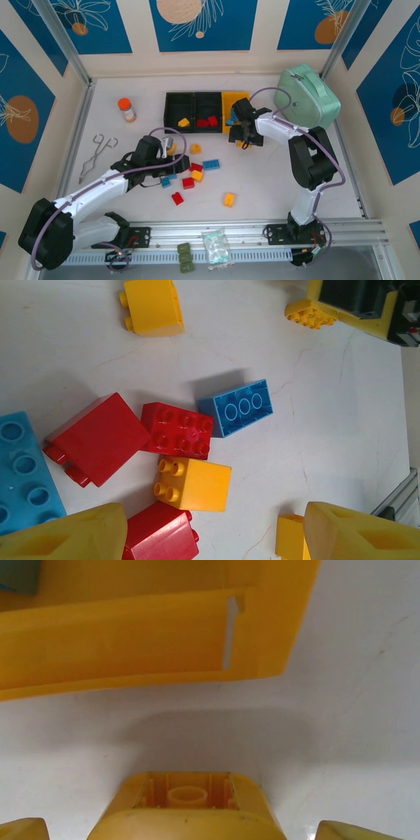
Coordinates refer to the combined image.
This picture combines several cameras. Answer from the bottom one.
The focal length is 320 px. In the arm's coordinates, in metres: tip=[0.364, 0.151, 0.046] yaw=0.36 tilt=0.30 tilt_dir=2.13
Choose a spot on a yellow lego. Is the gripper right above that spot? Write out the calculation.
Yellow lego: at (187, 831)
Going straight down, the gripper lands at: (182, 835)
Offset right in the picture ≈ 0.001 m
Offset up in the picture ≈ 0.003 m
Picture right, in the arm's axes = (cos(yaw), sin(yaw)) = (cos(0.36), sin(0.36)) = (0.936, 0.352)
Picture up, in the arm's axes = (-sin(yaw), cos(yaw)) = (-0.352, 0.936)
Move = offset right × picture right + offset up × picture up = 0.001 × (0.936, 0.352) + 0.003 × (-0.352, 0.936) = (0.000, 0.003) m
New position = tip + move = (0.364, 0.151) + (0.000, 0.003) = (0.364, 0.154) m
Length of the move = √(0.000² + 0.003²) = 0.003 m
Lined up (within 0.02 m)? 0.003 < 0.02, so yes
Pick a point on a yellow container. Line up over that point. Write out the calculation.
Yellow container: at (122, 631)
Going straight down, the gripper lands at: (182, 835)
Offset right in the picture ≈ -0.014 m
Offset up in the picture ≈ 0.057 m
Picture right, in the arm's axes = (cos(yaw), sin(yaw)) = (cos(0.36), sin(0.36)) = (0.936, 0.352)
Picture up, in the arm's axes = (-sin(yaw), cos(yaw)) = (-0.352, 0.936)
Move = offset right × picture right + offset up × picture up = -0.014 × (0.936, 0.352) + 0.057 × (-0.352, 0.936) = (-0.033, 0.048) m
New position = tip + move = (0.364, 0.151) + (-0.033, 0.048) = (0.331, 0.199) m
Length of the move = √((-0.033)² + 0.048²) = 0.058 m
Lined up already (within 0.02 m)? 0.058 ≥ 0.02, so no
